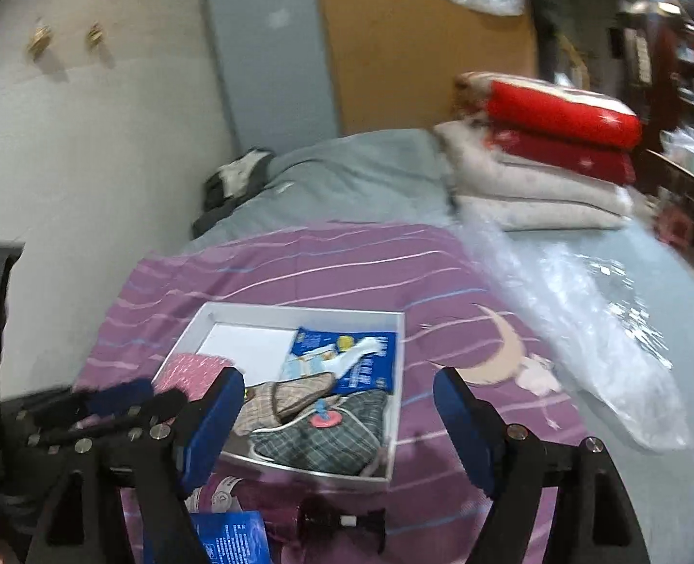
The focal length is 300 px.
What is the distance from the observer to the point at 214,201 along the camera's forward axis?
0.85 m

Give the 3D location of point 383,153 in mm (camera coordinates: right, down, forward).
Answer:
(105, -367, 792)

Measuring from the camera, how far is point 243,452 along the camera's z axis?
0.729ft

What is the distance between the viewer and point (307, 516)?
0.554 ft

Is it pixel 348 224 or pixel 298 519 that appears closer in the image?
pixel 298 519

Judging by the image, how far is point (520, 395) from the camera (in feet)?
0.79

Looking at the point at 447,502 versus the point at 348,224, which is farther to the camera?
the point at 348,224

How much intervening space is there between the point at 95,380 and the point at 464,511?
449 mm

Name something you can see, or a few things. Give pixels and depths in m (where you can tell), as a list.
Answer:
- white box (302, 311): 0.352 m
- beige plaid cloth (288, 398): 0.245 m
- clear plastic sheet (598, 315)
- blue packet (370, 368): 0.302 m
- grey plaid cloth (331, 436): 0.209 m
- pink glittery cloth (191, 368): 0.284 m

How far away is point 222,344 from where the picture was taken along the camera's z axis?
14.27 inches

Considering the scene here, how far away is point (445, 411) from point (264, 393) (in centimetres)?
19.5

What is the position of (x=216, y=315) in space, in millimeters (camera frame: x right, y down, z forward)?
(-179, 45, 380)

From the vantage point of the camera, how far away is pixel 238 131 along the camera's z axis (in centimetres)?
101.8

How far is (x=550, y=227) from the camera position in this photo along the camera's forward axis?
65.4cm

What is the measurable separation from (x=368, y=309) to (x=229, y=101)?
1.05 meters

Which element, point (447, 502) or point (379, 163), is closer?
point (447, 502)

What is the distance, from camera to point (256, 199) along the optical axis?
748 millimetres

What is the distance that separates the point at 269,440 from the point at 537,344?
0.30m
